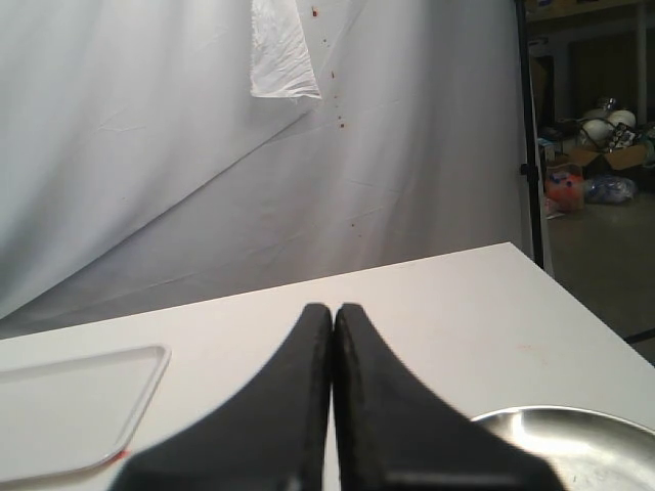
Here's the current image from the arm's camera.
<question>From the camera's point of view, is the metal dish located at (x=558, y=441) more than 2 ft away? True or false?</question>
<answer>False</answer>
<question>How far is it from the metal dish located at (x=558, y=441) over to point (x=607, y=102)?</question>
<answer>16.6 ft</answer>
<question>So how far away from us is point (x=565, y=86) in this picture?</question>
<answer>16.0 ft</answer>
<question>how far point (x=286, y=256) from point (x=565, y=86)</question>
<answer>14.7 ft</answer>
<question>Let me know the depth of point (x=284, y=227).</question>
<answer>4.3 ft</answer>
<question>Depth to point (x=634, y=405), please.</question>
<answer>1.3 ft</answer>
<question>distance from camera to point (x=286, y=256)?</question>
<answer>4.4 ft</answer>
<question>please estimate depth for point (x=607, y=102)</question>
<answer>15.3 ft</answer>
